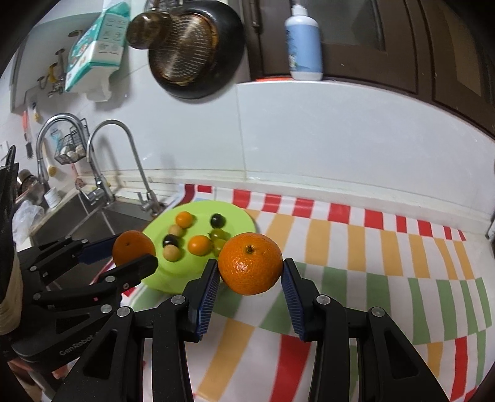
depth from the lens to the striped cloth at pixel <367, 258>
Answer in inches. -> 10.1 inches
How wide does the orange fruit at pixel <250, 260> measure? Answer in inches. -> 1.5 inches
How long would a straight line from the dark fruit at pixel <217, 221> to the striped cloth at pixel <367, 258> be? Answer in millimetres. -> 263 millimetres
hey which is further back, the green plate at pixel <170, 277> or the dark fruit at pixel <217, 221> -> the dark fruit
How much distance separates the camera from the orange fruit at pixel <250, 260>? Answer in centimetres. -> 10.0 centimetres
